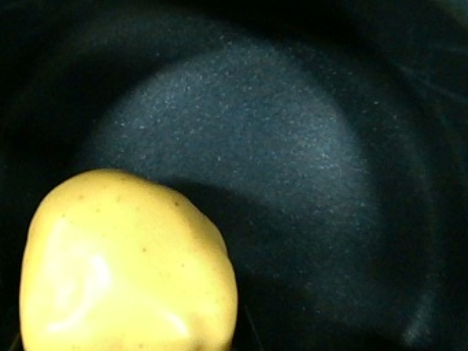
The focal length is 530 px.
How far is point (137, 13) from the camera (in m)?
0.163
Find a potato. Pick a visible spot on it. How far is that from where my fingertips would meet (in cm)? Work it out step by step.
Where the fingertips would meet: at (129, 331), depth ≈ 16.4 cm
Potato: at (128, 287), depth ≈ 12.3 cm
Ahead = object depth - fingertip depth = 12.3 - 16.4 = -4.1 cm
Right of the fingertips ≈ 0.2 cm
Down from the fingertips ≈ -2.5 cm
Distance = √(ahead² + right² + down²) = √((-4.1)² + 0.2² + (-2.5)²) = 4.8 cm
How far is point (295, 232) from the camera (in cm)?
16.4
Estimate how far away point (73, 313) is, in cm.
12.4
